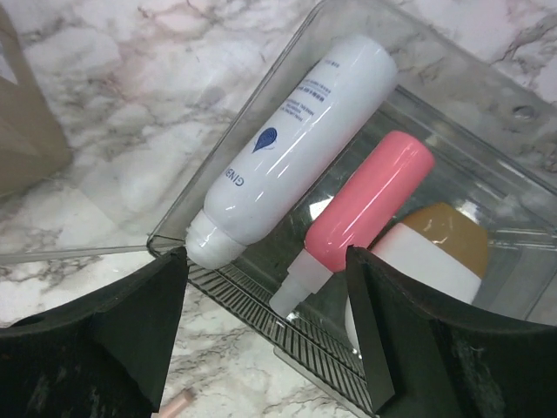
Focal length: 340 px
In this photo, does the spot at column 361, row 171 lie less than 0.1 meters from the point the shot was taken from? No
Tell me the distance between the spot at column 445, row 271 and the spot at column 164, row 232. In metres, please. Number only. 0.157
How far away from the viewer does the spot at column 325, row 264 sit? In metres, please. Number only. 0.198
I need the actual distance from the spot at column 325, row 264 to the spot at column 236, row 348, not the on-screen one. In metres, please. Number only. 0.179
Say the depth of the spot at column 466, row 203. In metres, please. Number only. 0.324
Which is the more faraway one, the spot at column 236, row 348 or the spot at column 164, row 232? spot at column 236, row 348
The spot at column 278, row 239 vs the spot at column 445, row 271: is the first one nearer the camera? No
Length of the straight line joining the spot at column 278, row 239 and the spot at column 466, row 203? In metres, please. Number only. 0.184
